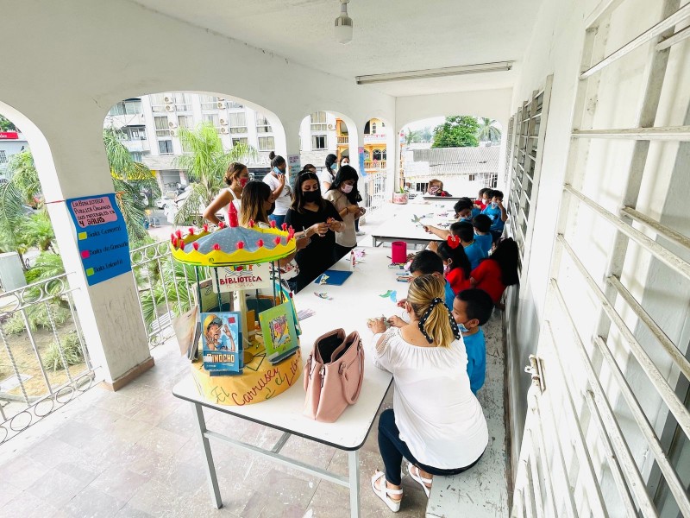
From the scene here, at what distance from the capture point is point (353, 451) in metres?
1.32

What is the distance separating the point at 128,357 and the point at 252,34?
3.15 meters

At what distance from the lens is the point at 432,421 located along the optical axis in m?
1.43

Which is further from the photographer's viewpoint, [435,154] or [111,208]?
[435,154]

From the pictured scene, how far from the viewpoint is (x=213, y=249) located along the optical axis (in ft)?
4.22

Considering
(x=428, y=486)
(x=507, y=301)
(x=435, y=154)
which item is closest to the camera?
(x=428, y=486)

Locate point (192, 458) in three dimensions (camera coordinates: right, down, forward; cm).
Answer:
(-89, 117, 213)

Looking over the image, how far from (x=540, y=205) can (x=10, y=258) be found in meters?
11.6

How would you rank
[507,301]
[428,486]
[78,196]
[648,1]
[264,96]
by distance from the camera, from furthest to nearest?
[264,96], [507,301], [78,196], [428,486], [648,1]

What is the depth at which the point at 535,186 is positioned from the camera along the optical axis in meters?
2.46

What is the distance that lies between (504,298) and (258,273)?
9.67 ft

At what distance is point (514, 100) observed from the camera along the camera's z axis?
6.87 meters

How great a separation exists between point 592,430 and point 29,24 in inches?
126

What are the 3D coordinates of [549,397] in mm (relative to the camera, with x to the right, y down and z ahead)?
(668, 451, 1189)

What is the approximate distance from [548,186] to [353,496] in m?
1.79

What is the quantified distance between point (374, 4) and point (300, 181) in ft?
5.15

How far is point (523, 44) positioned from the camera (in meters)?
4.36

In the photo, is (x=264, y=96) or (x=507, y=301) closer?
(x=507, y=301)

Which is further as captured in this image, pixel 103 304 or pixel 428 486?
pixel 103 304

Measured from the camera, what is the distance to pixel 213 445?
7.34ft

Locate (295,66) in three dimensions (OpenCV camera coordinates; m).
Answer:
(-0.65, -2.51, 4.76)

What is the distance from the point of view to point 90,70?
2371mm

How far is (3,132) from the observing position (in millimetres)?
16953
